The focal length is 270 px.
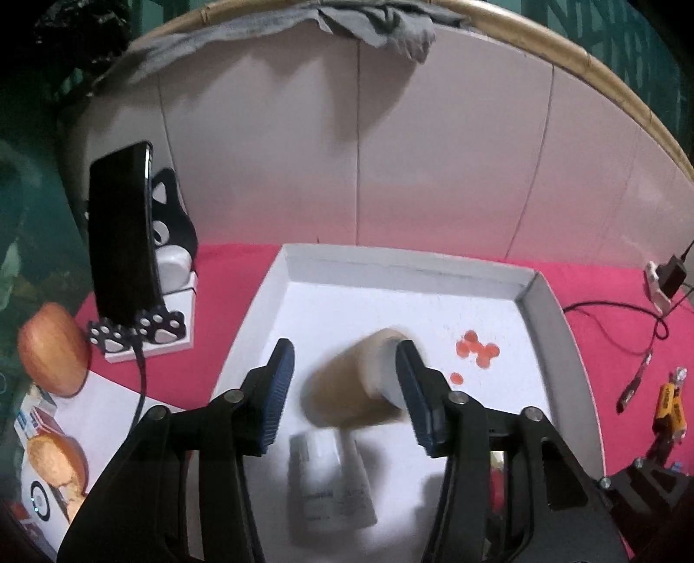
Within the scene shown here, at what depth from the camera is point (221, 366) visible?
0.624ft

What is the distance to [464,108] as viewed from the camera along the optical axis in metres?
0.187

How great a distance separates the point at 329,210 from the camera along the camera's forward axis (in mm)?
269

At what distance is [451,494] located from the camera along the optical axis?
4.2 cm

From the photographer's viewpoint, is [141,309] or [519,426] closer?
[519,426]

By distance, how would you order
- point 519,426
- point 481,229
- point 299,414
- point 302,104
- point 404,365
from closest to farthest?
point 519,426
point 404,365
point 299,414
point 302,104
point 481,229

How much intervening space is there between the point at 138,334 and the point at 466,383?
0.872 feet

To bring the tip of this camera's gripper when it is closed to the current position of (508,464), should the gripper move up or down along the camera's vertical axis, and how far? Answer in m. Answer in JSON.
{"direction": "down", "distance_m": 0.020}

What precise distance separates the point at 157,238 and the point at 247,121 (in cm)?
14.0

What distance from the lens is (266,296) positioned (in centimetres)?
20.5

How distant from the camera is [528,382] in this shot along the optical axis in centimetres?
17.3

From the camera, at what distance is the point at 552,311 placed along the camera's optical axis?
0.187 meters

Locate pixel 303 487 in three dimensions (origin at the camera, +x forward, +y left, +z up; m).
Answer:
(0.106, 0.020, -0.104)

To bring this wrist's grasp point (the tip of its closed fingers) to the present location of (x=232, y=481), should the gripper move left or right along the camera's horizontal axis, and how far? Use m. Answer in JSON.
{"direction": "left", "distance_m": 0.025}

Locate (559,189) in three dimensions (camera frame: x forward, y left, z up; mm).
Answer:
(227, -256, 112)

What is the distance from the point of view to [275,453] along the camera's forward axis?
0.470ft

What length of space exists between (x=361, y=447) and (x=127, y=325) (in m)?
0.204

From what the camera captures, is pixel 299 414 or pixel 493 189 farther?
pixel 493 189

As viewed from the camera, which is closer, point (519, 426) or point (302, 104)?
point (519, 426)

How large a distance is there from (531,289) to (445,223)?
0.118 metres

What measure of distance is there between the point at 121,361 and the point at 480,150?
398 millimetres

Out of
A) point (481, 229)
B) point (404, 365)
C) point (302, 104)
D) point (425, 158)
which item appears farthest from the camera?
point (481, 229)

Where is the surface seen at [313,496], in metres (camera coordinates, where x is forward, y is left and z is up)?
(0.098, 0.014, -0.102)

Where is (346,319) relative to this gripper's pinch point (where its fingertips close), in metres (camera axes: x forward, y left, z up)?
(0.095, -0.003, 0.005)

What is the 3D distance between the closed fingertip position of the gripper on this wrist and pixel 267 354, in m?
0.092

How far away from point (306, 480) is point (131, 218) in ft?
0.748

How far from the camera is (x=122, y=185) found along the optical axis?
6.30 inches
